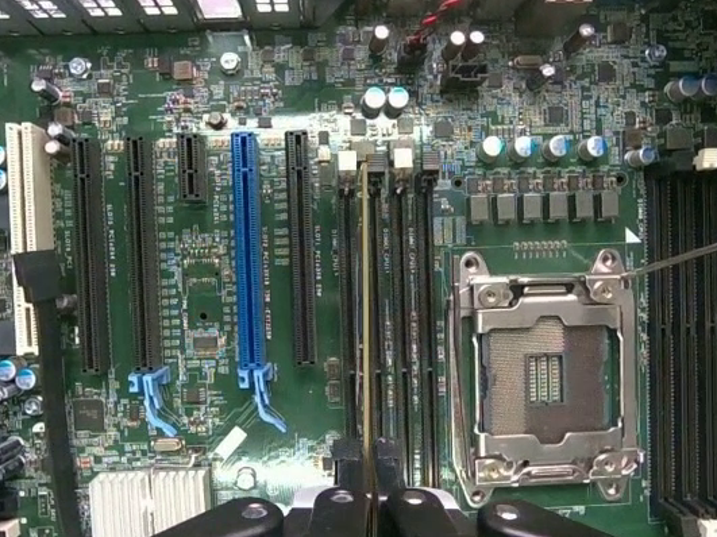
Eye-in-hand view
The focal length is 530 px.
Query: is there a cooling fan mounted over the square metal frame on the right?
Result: no, there's no fan mounted over it.
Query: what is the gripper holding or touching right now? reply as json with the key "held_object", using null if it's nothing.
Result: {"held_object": "ram stick"}
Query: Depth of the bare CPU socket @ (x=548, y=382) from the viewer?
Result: 21.6 centimeters
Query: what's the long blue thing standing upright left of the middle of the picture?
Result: a blue pcie expansion slot
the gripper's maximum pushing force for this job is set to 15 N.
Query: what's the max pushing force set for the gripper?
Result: the max pushing force is set to 15 N.
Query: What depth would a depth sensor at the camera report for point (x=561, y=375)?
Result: 21.7 centimeters
